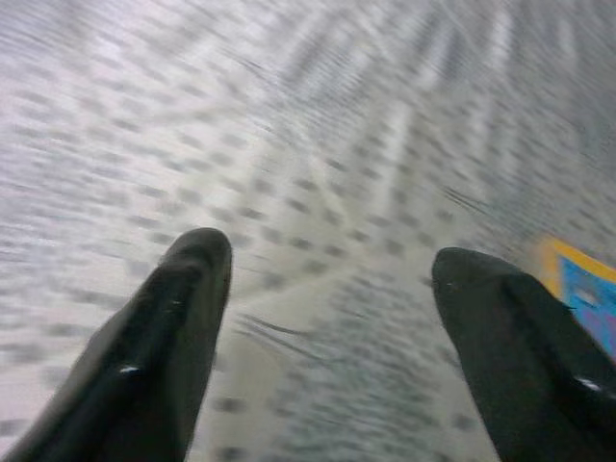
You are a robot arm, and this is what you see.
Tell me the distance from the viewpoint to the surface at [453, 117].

27.7 cm

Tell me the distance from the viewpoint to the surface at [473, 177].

25.4 cm

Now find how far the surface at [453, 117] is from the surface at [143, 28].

20.8 cm

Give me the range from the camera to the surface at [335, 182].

21.7 cm

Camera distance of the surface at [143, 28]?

22.9 cm

